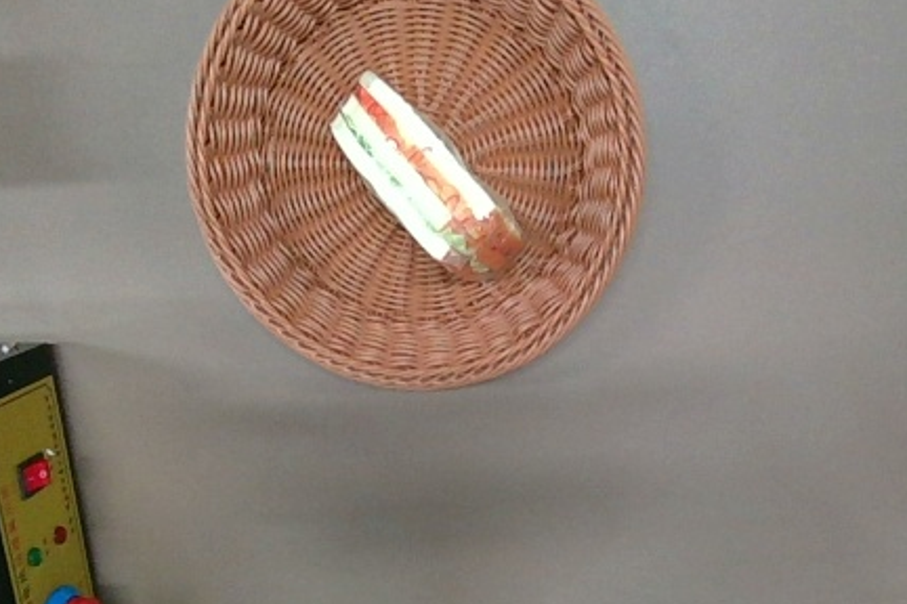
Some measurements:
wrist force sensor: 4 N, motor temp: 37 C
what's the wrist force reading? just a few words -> 4 N
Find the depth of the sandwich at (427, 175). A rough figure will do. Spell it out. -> forty-eight centimetres
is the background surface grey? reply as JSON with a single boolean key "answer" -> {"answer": true}
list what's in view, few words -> round wicker basket, sandwich-like item, gold panel with red switch
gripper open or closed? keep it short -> can't tell, gripper not in view
